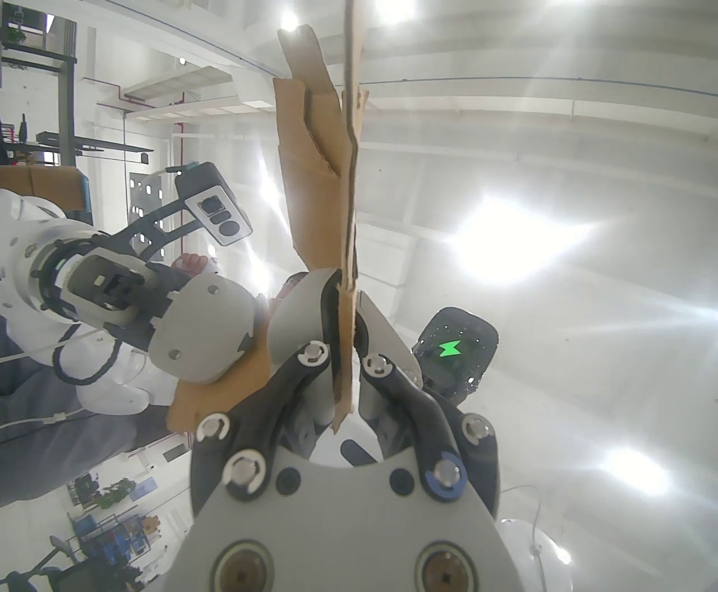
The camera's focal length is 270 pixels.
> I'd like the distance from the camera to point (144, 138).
It's about 6.14 meters away.
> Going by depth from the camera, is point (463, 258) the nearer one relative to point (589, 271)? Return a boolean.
False
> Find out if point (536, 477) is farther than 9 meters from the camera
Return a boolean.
False
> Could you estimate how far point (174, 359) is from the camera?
Somewhere near 0.15 meters.
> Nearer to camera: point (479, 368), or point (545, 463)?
Looks like point (479, 368).
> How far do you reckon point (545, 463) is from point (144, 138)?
I'd say 10.41 meters.
